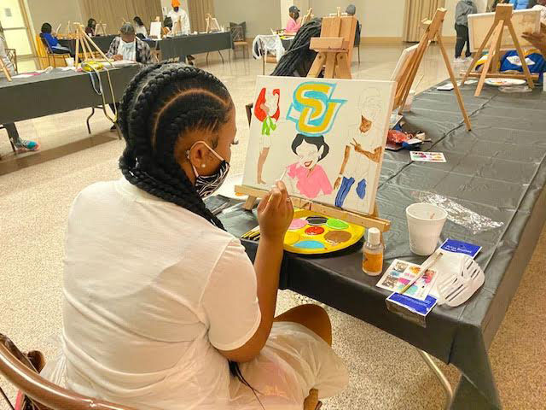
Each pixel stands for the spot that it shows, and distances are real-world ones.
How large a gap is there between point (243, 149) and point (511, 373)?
2.89 metres

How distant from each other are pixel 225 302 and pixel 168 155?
302 millimetres

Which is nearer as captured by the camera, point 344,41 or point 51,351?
point 344,41

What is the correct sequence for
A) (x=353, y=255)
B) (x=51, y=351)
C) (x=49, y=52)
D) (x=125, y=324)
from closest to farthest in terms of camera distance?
(x=125, y=324) < (x=353, y=255) < (x=51, y=351) < (x=49, y=52)

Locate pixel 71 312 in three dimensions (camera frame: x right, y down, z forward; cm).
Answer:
(-38, 20, 77)

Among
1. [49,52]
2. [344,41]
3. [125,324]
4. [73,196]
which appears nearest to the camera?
[125,324]

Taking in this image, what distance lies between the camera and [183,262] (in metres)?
0.69

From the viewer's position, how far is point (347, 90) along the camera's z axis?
1152 millimetres

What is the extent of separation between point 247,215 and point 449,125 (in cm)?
143

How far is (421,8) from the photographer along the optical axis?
9703mm

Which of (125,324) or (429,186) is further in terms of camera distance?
(429,186)

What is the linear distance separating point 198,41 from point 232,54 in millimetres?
3304

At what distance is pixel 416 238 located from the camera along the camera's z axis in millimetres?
1062

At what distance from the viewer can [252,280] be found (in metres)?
0.76

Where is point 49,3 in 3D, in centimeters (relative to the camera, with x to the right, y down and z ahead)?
(-593, -534, 1073)

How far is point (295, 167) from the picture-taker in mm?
1235

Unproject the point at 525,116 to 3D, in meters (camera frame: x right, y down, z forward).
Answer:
(1.45, -0.51, 2.31)

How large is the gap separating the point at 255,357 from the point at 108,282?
1.31 feet

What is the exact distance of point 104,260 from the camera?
73 cm

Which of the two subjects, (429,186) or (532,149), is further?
(532,149)

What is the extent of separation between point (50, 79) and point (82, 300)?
3653 mm

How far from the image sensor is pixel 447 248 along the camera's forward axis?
3.56ft

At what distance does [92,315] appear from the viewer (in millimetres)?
720
